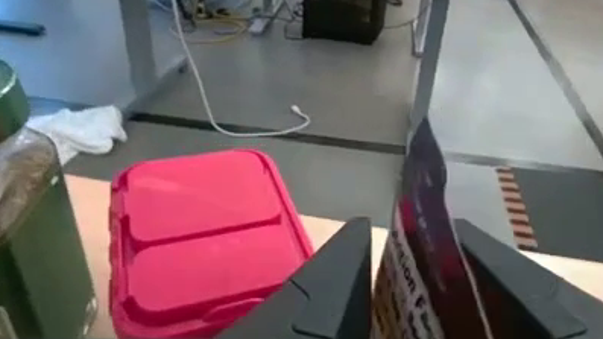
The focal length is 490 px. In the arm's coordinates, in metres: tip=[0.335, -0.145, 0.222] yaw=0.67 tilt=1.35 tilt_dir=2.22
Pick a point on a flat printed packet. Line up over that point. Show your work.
Flat printed packet: pixel (424, 281)
Where the gripper would land: (413, 238)
Error right in the image ≈ -0.001 m
Error up in the image ≈ -0.021 m
Image right, in the arm's axes = (cos(yaw), sin(yaw)) = (cos(0.67), sin(0.67)) = (0.784, 0.621)
Image up, in the arm's axes = (-sin(yaw), cos(yaw)) = (-0.621, 0.784)
Move = error right * image right + error up * image up = -0.001 * (0.784, 0.621) + (-0.021) * (-0.621, 0.784) = (0.012, -0.017) m
Goal = tip + move = (0.335, -0.145) + (0.012, -0.017) = (0.347, -0.162) m
Length of the move = sqrt(0.012^2 + (-0.017)^2) = 0.021 m
Already lined up (within 0.02 m)? 0.021 >= 0.02, so no
